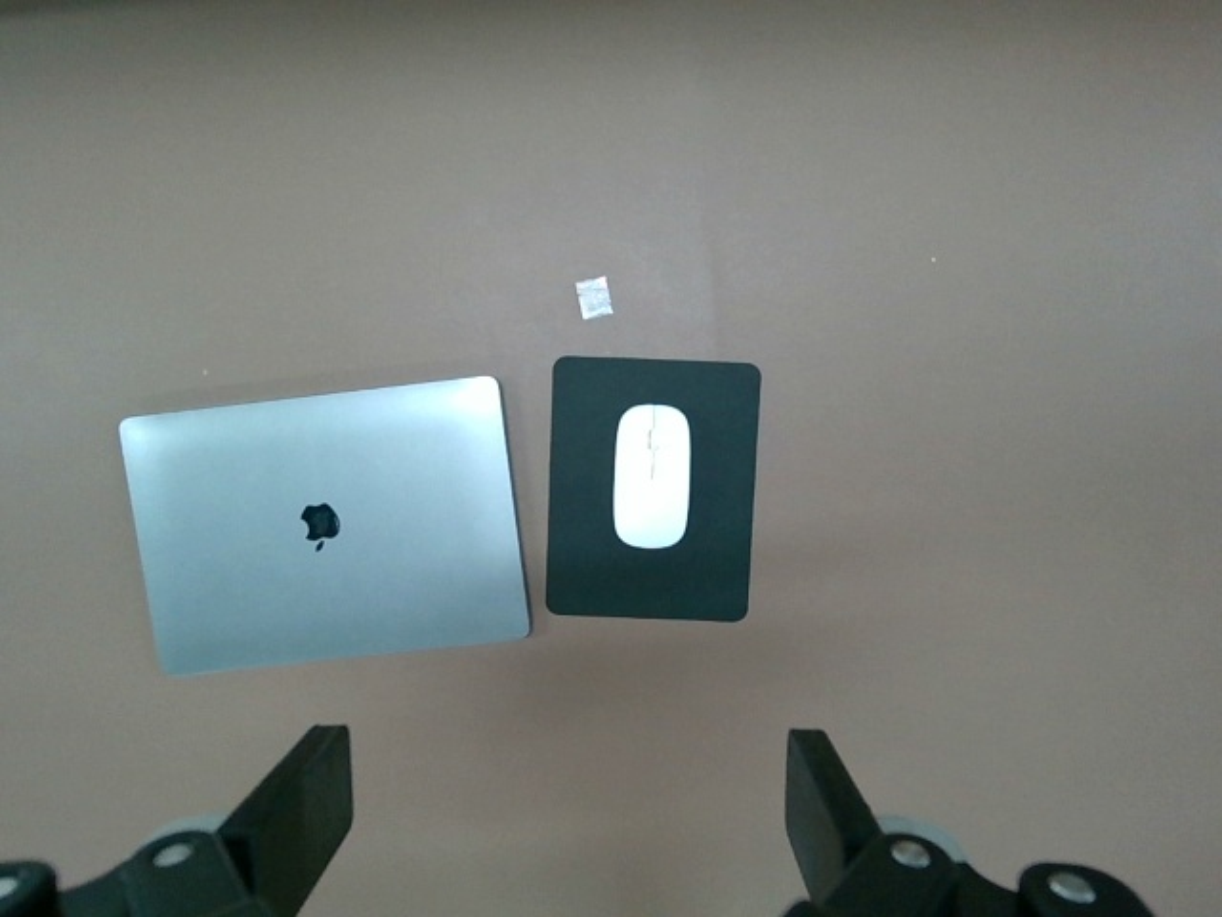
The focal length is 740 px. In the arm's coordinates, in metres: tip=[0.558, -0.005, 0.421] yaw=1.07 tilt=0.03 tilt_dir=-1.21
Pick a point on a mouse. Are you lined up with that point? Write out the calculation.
Mouse: at (652, 476)
Spot straight below the gripper: (616, 483)
Gap right in the image ~ 0.029 m
Gap up in the image ~ 0.006 m
Image right, in the arm's axes = (cos(yaw), sin(yaw)) = (cos(1.07), sin(1.07)) = (0.480, 0.877)
Image up, in the arm's axes = (-sin(yaw), cos(yaw)) = (-0.877, 0.480)
Move = gap right * image right + gap up * image up = 0.029 * (0.480, 0.877) + 0.006 * (-0.877, 0.480) = (0.009, 0.028) m
Goal = tip + move = (0.558, -0.005) + (0.009, 0.028) = (0.567, 0.023) m
Length of the move = sqrt(0.009**2 + 0.028**2) = 0.029 m
Lined up (within 0.02 m)? 0.029 >= 0.02, so no
